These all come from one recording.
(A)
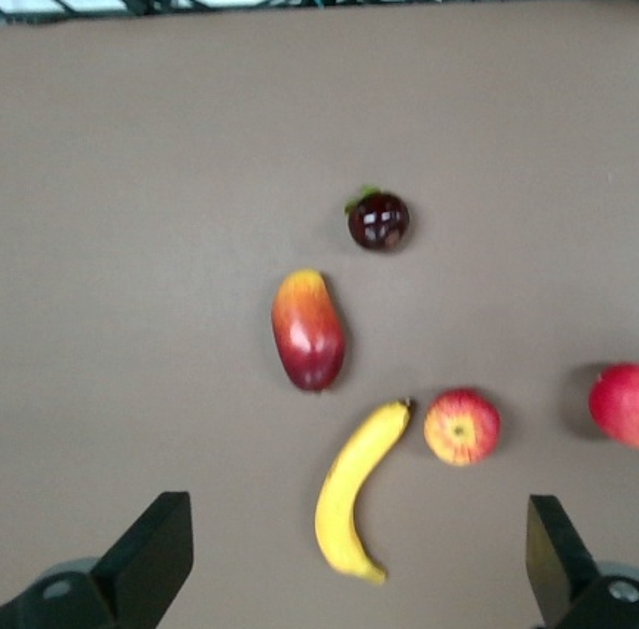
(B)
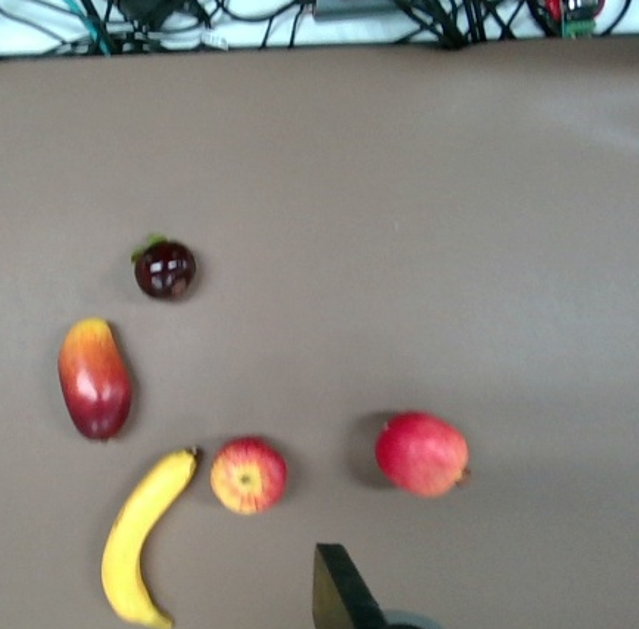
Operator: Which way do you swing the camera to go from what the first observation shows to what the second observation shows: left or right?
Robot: Right.
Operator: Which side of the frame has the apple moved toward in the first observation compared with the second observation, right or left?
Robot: Right.
